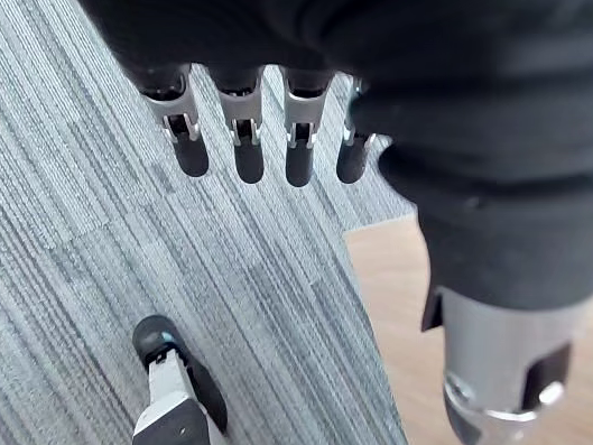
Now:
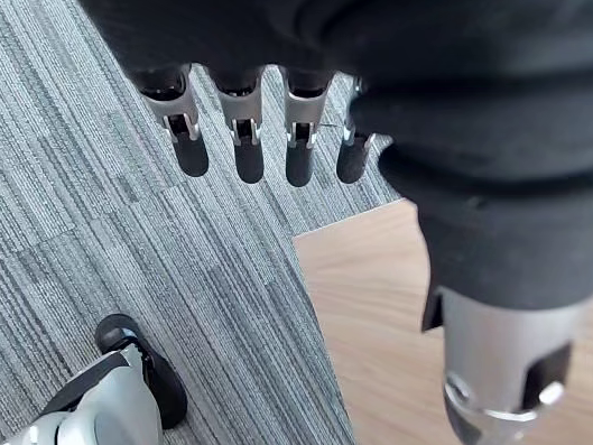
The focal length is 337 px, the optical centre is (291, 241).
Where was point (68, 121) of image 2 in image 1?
[99, 104]
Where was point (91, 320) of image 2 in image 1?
[127, 322]
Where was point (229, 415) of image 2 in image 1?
[272, 429]
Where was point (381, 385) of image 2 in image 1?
hidden
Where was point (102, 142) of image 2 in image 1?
[135, 127]
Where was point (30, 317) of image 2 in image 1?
[64, 320]
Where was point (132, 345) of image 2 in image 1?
[173, 352]
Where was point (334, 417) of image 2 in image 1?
[387, 433]
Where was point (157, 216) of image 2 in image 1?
[195, 209]
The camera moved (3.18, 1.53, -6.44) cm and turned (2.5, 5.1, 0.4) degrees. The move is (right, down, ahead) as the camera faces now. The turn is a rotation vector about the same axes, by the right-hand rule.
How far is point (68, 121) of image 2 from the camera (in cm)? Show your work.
Same point in image 1: (99, 104)
Lens distortion: small
Without the rotation = (99, 104) rotated by (-2.5, -5.1, -0.4) degrees = (60, 115)
Disparity in x = 60 − 68 = -8 px, too small to triangulate
Estimated depth ≈ 50.4 cm
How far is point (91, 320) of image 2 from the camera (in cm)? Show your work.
Same point in image 1: (127, 322)
Lens distortion: small
Without the rotation = (127, 322) rotated by (-2.5, -5.1, -0.4) degrees = (86, 344)
Disparity in y = 344 − 320 = 24 px
Pixels from centre = 344 − 241 = 103 px
Depth = (focal length × move down − pixels from centre × move ahead) ÷ disparity = (337 × 1.53 − 103 × (-6.44)) ÷ 24 = (515.61 − (-663.32)) ÷ 24 = 1178.93 ÷ 24 = 49.1 cm
